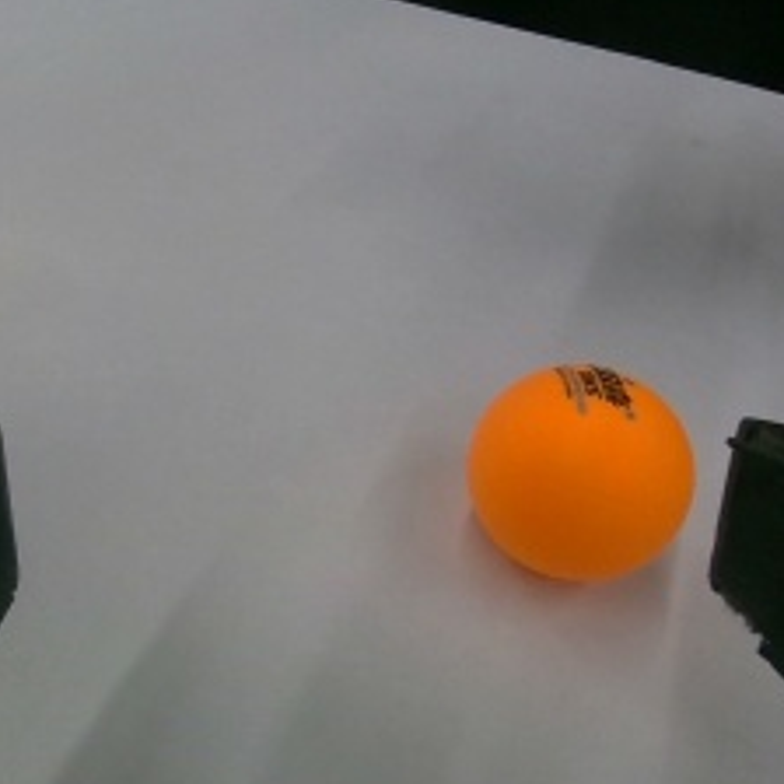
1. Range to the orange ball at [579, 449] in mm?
About 128mm.
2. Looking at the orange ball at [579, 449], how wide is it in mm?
About 38mm.
